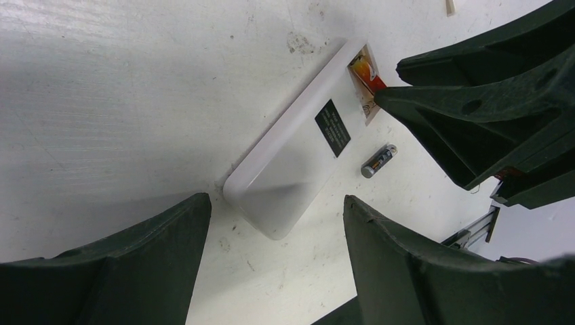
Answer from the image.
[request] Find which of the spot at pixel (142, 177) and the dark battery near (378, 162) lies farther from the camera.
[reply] dark battery near (378, 162)
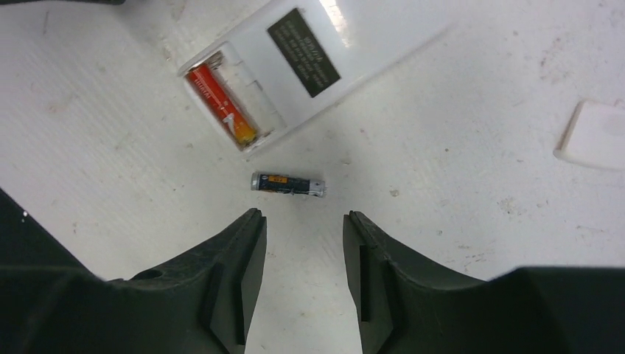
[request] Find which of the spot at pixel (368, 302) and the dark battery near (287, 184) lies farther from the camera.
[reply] dark battery near (287, 184)
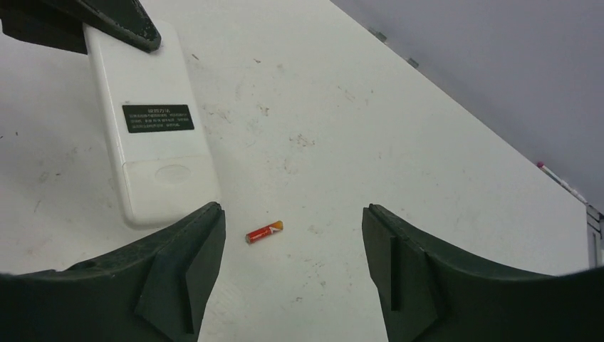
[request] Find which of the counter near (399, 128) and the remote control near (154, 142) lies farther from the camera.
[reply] counter
